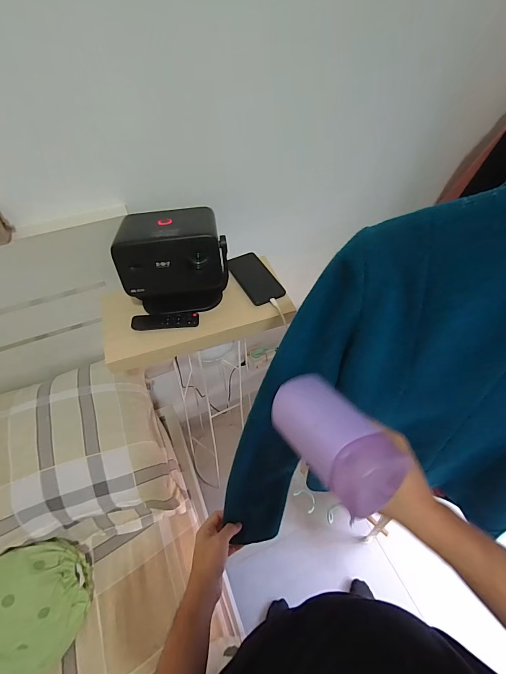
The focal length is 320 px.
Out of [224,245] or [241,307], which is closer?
[224,245]

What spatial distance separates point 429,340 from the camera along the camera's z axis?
36.8 centimetres

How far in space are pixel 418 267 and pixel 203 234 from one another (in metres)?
0.367

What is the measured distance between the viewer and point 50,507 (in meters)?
0.675

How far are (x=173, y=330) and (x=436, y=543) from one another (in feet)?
1.785

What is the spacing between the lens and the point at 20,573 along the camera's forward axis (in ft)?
2.120

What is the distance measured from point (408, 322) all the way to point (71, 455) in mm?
726

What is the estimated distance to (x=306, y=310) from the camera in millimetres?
371

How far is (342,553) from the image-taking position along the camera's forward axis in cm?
149.0

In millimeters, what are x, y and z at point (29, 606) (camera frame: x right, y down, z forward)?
(-431, 521, 625)

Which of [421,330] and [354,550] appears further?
[354,550]

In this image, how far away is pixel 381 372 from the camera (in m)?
0.413

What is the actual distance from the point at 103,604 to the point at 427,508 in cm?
77.1

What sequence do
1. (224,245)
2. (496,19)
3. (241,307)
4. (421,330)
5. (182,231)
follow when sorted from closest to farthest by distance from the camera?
(421,330), (182,231), (224,245), (241,307), (496,19)

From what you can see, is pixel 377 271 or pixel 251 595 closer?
pixel 377 271

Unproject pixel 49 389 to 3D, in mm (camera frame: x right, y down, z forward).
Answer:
(-503, 131, 800)

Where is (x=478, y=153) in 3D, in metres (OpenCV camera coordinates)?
(0.648, -0.527, 0.931)

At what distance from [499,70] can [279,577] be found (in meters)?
2.091

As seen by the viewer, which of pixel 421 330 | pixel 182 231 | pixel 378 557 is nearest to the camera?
pixel 421 330

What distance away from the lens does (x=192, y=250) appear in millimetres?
571

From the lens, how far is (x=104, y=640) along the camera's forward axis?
2.284 ft

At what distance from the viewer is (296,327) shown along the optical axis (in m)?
0.389

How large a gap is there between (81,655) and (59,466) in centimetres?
39.4
